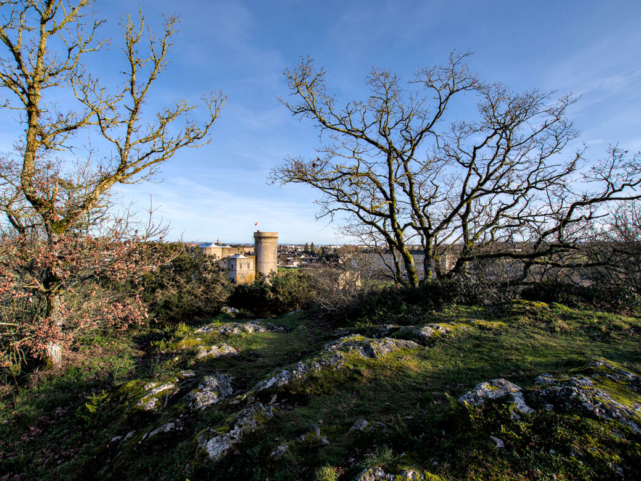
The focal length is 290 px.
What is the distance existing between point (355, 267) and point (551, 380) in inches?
414

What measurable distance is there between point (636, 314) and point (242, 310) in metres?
14.8

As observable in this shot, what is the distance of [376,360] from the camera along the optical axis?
17.7 feet

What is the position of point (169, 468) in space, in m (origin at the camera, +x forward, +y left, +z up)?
(3.35, 1.77, -2.65)

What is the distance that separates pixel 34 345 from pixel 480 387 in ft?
28.0

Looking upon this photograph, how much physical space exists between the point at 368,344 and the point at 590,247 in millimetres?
8569

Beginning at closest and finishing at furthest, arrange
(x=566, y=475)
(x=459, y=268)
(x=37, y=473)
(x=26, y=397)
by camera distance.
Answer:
1. (x=566, y=475)
2. (x=37, y=473)
3. (x=26, y=397)
4. (x=459, y=268)

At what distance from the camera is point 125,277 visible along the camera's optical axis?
7223mm

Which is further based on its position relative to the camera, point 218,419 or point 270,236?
point 270,236

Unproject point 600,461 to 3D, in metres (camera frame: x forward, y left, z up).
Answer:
(2.33, -2.14, -1.69)

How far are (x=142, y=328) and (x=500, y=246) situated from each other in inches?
571

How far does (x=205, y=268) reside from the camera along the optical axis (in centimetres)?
1510

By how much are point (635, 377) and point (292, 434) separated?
416 centimetres

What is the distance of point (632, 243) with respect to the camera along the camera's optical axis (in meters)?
8.57

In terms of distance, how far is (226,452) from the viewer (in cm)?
339

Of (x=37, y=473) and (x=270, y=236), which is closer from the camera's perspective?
(x=37, y=473)

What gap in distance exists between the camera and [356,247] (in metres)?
16.7

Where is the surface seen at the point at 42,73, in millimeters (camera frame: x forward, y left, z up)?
(6959, 6834, 4106)

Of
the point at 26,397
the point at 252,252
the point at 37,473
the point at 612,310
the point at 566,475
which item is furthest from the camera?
the point at 252,252

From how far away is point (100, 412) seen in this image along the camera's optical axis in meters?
5.26

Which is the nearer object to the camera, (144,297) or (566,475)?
(566,475)

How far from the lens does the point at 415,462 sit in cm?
264

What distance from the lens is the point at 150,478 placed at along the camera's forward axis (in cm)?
336
